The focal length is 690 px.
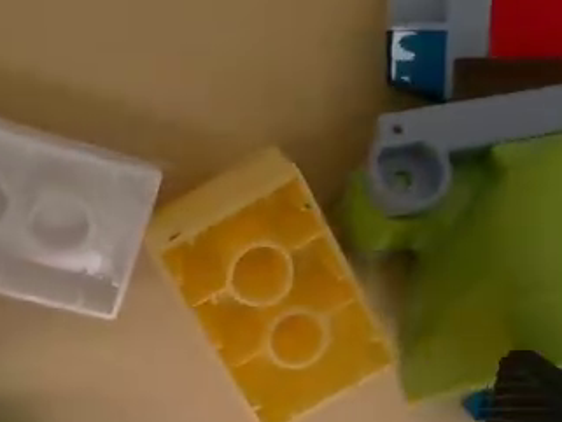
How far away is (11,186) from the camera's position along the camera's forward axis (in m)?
0.131

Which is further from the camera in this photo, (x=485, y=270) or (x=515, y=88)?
(x=515, y=88)

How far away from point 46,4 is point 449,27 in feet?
0.265

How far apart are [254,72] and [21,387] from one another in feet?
0.295

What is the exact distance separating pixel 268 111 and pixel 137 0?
0.037 meters

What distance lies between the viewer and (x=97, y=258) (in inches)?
5.44

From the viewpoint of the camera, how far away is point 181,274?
13.6cm

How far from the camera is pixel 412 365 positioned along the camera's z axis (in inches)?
5.93

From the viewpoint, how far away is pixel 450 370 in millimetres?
138

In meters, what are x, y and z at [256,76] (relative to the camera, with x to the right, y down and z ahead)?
(-0.005, -0.029, 0.148)

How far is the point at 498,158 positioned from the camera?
0.133m

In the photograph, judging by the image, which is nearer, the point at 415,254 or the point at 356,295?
the point at 356,295

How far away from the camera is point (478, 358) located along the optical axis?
131 millimetres

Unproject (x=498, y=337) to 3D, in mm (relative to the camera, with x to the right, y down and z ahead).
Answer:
(38, 22, 125)

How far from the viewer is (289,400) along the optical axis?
14.6cm

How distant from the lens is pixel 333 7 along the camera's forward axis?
147 millimetres

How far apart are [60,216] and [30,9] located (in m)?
0.043

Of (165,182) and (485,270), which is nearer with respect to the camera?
(485,270)

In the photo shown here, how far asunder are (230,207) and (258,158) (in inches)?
0.70

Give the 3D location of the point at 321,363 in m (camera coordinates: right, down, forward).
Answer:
(0.008, 0.031, 0.147)

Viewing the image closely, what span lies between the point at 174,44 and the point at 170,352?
7.2cm
